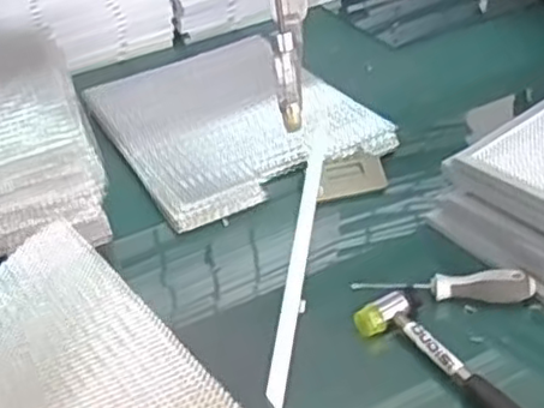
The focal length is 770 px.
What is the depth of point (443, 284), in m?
0.688
